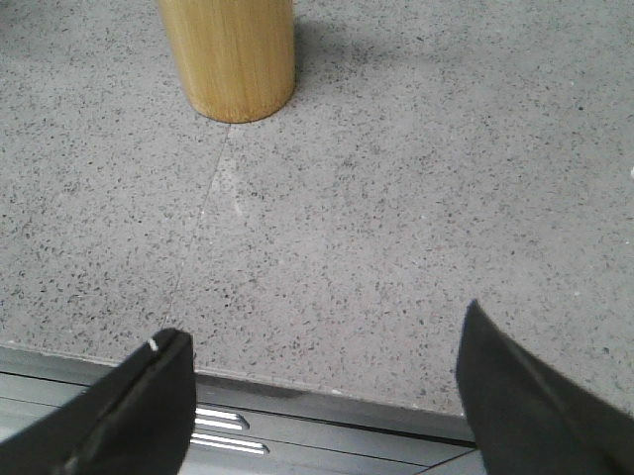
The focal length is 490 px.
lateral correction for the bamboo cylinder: left
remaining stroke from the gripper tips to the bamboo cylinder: 0.202 m
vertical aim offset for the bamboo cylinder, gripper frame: up: 0.070 m
